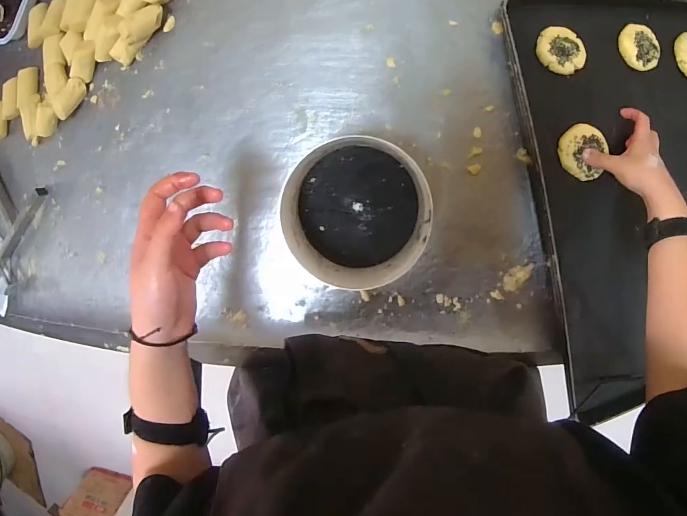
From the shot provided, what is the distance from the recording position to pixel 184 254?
13.71 inches

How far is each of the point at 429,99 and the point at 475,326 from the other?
11.55 inches

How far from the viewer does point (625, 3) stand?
1.364 ft

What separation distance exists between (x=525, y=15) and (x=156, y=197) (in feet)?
1.529

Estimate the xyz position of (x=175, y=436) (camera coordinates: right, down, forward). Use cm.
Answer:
(-15.5, 15.2, 33.0)

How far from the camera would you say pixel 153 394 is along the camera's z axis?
32.3 cm

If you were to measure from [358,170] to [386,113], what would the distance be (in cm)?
7.7

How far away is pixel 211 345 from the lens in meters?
0.550

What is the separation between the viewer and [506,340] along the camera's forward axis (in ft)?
1.728

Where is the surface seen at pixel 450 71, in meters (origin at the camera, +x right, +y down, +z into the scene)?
(0.121, -0.227, 0.468)

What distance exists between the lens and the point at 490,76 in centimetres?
46.8

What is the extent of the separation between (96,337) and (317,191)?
1.359ft

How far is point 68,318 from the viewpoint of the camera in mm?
571

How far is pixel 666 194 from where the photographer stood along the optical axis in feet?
1.181

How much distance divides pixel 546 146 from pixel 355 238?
10.37 inches

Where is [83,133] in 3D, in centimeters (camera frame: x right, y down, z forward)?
(-39.4, -17.5, 52.0)

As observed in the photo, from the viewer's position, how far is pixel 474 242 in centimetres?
51.5
